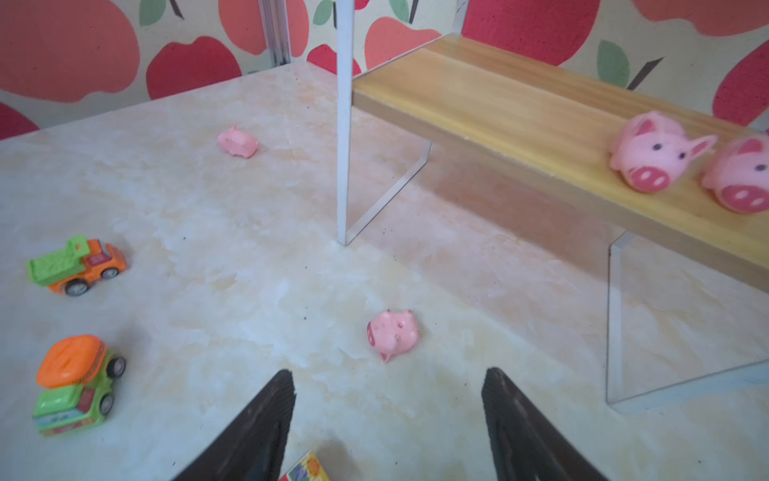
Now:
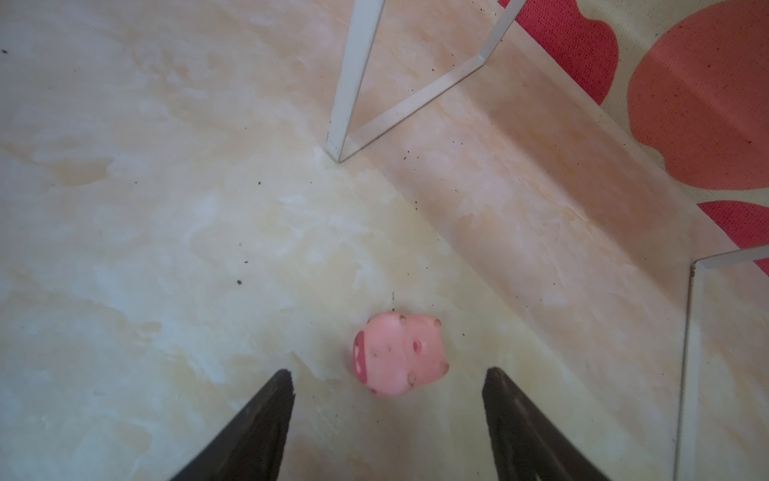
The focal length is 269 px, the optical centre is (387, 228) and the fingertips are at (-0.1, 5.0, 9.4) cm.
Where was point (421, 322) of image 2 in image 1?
[400, 312]
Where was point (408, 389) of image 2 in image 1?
[397, 343]
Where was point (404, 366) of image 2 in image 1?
[393, 332]
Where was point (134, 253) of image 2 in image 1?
[254, 314]
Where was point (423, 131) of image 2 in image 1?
[392, 214]
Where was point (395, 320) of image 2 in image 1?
[385, 313]
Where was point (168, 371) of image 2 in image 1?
[280, 365]
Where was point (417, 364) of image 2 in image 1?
[400, 332]
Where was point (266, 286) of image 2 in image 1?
[319, 317]
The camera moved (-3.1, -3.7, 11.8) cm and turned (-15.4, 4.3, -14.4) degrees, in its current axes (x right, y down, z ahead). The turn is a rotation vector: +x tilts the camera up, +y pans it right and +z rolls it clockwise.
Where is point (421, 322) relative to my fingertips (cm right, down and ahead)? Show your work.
In image 1: (400, 312)
Lens distortion: small
With the camera's turn undone = (400, 312) rotated by (15.4, -4.3, 14.4) degrees = (368, 236)
Disparity in y = 236 - 322 = -86 px
Pixels from centre = 236 - 228 = 8 px
Depth = (focal length · move down - pixels from centre · move ahead) / disparity = (269 · (-3.7) - 8 · 11.8) / (-86) = (-995.3 - 94.4) / (-86) = -1089.7 / (-86) = 12.7 cm
Right of the camera ≈ 1.6 cm
Down from the camera ≈ 4.2 cm
Offset = (right, down, depth) - fingertips = (1.6, 4.2, 12.7) - (-0.1, 5.0, 9.4) = (1.7, -0.8, 3.3) cm
If I closed now, would that point be between the fingertips? no
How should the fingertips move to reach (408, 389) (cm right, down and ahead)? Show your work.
In image 1: (397, 343)
Lens distortion: small
With the camera's turn undone = (397, 343) rotated by (15.4, -4.3, 14.4) degrees = (359, 262)
Disparity in y = 262 - 389 = -127 px
Pixels from centre = 262 - 228 = 34 px
Depth = (focal length · move down - pixels from centre · move ahead) / disparity = (269 · (-3.7) - 34 · 11.8) / (-127) = (-995.3 - 401.2) / (-127) = -1396.5 / (-127) = 11.0 cm
Right of the camera ≈ 0.8 cm
Down from the camera ≈ 6.2 cm
Offset = (right, down, depth) - fingertips = (0.8, 6.2, 11.0) - (-0.1, 5.0, 9.4) = (0.9, 1.2, 1.6) cm
If I closed now, would that point be between the fingertips? maybe
